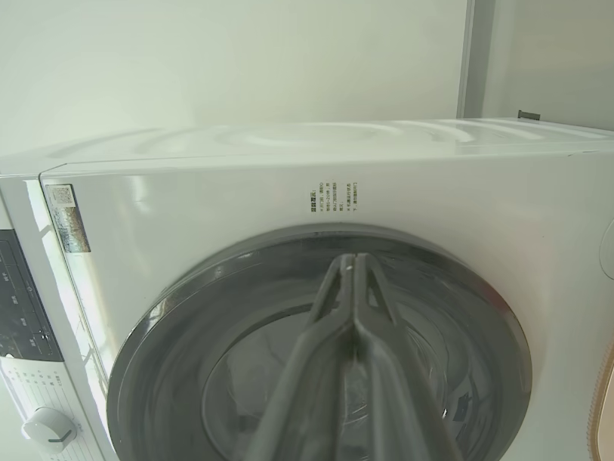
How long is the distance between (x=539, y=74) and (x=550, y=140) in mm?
384

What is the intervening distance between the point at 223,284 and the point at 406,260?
0.187m

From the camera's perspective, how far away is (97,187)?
0.390 metres

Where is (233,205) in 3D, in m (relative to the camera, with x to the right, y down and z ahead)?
(-0.071, -0.025, 0.394)

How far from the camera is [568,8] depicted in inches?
25.24

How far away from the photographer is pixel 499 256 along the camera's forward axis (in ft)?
1.331

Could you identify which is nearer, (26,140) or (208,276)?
(208,276)

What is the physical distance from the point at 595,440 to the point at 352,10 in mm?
954

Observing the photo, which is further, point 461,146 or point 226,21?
point 226,21

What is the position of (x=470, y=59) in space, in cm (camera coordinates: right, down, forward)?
(42.0, -44.5, 94.3)

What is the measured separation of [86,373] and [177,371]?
128 mm

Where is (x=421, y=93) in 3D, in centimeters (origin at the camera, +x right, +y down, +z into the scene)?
(29.2, -35.3, 95.3)

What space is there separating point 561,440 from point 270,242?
53.4cm

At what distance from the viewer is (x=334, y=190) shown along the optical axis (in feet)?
1.267

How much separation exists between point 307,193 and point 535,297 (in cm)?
30.6

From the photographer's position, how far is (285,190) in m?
0.388

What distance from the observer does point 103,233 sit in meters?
0.405

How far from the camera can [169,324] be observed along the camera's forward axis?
404 mm

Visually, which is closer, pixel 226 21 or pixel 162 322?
pixel 162 322

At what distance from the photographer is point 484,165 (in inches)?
14.88
